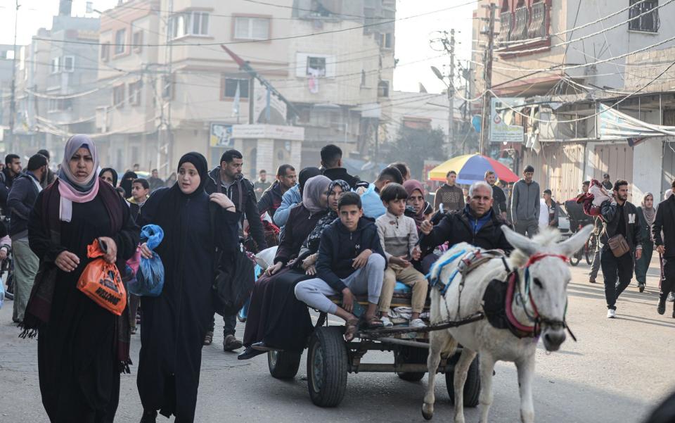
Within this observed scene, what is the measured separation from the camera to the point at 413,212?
805 centimetres

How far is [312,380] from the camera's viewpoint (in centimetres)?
711

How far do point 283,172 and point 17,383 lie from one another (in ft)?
16.0

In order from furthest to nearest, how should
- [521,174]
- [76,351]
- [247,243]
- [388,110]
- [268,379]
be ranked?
[388,110], [521,174], [247,243], [268,379], [76,351]

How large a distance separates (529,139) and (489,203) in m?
25.7

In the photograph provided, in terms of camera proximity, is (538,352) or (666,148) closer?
(538,352)

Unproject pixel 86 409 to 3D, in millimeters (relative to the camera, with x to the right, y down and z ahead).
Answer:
(-1473, 1162, 5258)

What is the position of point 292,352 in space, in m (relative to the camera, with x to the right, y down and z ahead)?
(-0.39, 1.22, 7.80)

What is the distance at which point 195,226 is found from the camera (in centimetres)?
593

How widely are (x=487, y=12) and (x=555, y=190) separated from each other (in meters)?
12.0

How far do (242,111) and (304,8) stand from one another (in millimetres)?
8004

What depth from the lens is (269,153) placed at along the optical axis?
54.0m

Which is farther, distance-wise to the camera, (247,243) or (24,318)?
(247,243)

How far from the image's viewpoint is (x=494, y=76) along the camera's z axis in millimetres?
36344

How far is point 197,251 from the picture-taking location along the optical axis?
5941 millimetres

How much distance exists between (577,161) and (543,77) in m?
3.83

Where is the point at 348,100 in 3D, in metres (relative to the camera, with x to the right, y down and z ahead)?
(0.71, -7.16, 58.19)

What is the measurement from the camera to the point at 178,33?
58.5 metres

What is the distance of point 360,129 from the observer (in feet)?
194

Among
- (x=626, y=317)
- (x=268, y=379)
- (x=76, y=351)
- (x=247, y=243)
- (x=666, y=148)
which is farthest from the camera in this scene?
(x=666, y=148)

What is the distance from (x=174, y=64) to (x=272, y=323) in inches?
2104

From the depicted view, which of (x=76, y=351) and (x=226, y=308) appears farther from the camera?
(x=226, y=308)

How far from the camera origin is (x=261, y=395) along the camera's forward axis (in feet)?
24.2
